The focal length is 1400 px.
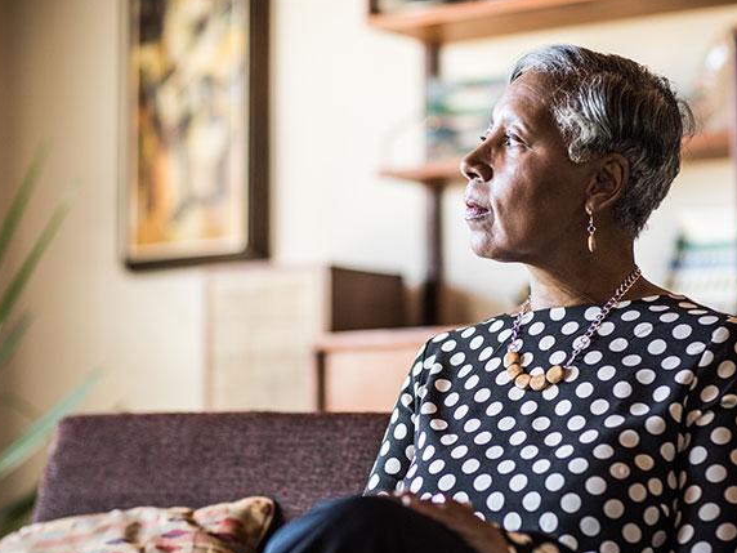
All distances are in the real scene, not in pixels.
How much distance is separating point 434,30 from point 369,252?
2.19 ft

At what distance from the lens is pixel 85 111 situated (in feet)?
15.3

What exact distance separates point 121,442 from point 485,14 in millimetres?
1948

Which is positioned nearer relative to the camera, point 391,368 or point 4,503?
point 391,368

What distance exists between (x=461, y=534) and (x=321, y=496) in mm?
672

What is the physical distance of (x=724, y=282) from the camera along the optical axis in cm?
337

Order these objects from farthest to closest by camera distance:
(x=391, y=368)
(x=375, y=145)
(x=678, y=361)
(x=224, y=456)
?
(x=375, y=145), (x=391, y=368), (x=224, y=456), (x=678, y=361)

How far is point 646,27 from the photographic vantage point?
3.72 metres

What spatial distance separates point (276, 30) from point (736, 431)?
10.1 feet

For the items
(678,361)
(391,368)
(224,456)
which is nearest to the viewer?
(678,361)

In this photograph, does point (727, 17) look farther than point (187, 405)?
No

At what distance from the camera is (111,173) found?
4.58 metres

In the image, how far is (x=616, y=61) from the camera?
5.74ft

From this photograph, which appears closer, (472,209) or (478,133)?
(472,209)

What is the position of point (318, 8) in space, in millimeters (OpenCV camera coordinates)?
(-150, -809, 4236)

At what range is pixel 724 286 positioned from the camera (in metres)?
3.36

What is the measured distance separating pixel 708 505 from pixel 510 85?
26.0 inches

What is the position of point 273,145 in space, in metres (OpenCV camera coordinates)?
(-0.29, -0.40, 4.28)

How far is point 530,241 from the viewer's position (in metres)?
1.75

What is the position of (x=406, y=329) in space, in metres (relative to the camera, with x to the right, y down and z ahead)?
(0.11, 0.15, 3.97)

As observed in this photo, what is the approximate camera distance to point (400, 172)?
3780 millimetres

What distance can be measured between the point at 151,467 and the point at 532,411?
28.0 inches

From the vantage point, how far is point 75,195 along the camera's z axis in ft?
15.2
